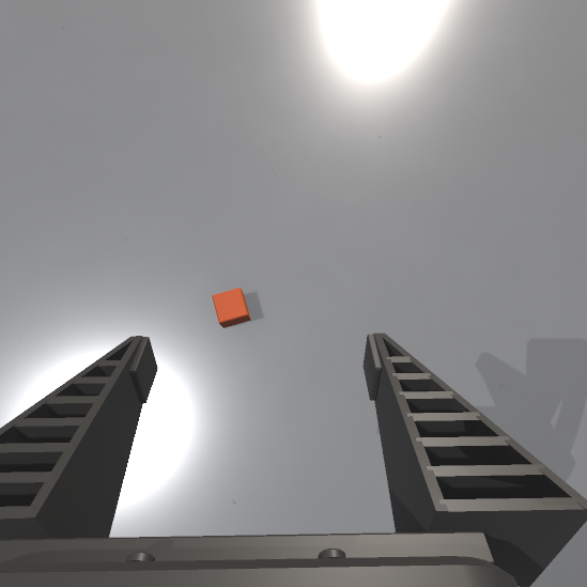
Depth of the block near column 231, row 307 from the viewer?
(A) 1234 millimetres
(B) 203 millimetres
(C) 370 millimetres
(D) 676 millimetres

(C) 370 millimetres

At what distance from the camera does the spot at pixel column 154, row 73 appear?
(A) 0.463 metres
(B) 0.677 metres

(A) 0.463 metres

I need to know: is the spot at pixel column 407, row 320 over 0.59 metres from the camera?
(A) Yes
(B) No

(B) No

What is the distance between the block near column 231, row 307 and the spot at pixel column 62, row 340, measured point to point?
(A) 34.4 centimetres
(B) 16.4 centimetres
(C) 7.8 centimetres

(B) 16.4 centimetres

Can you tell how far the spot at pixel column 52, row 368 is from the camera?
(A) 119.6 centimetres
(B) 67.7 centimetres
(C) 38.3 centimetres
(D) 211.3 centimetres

(C) 38.3 centimetres

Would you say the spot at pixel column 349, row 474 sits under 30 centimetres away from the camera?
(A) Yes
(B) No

(B) No

